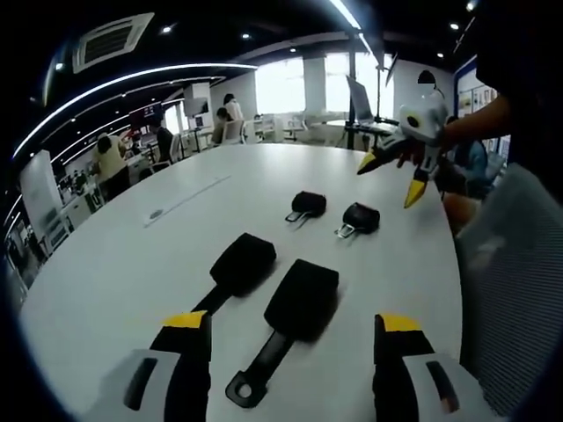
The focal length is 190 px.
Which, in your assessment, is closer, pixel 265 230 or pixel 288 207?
pixel 265 230

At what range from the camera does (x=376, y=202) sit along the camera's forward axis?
34.4cm

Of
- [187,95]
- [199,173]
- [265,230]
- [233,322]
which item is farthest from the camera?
[187,95]

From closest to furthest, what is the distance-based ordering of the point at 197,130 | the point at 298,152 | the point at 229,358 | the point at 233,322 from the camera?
the point at 229,358, the point at 233,322, the point at 298,152, the point at 197,130

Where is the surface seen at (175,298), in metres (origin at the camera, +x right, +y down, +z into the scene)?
(-0.143, 0.093, 0.188)

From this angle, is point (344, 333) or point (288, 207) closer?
point (344, 333)

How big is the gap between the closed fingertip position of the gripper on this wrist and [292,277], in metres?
0.060

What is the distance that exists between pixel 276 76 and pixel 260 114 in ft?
3.681

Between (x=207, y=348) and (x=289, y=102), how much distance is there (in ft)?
15.636

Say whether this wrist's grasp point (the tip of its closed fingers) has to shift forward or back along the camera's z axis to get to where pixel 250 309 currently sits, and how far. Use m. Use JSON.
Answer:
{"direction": "forward", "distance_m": 0.065}

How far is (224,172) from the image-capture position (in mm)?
549

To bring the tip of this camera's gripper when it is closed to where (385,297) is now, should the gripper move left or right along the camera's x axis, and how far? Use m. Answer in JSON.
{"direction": "right", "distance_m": 0.104}

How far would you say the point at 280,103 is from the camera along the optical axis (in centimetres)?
389.6

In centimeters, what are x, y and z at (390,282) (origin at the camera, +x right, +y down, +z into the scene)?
(12.0, 7.0, 19.3)

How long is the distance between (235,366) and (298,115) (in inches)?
167.18

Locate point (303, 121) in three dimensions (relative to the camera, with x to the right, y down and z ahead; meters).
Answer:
(0.293, -2.165, 3.484)

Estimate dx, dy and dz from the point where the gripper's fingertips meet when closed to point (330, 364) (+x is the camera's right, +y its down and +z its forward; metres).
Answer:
(0.032, 0.065, 0.013)

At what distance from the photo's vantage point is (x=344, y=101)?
3.147 m

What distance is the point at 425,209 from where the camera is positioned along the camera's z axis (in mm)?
313

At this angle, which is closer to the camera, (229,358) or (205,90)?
(229,358)

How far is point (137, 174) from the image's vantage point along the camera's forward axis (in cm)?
167.5

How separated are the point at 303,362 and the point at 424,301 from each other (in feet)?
0.492

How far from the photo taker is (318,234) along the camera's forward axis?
10.87 inches

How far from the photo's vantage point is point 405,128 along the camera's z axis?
240 millimetres

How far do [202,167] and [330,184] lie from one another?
0.503m

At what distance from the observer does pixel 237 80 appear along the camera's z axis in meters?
4.014

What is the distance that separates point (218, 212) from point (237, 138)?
2.534m
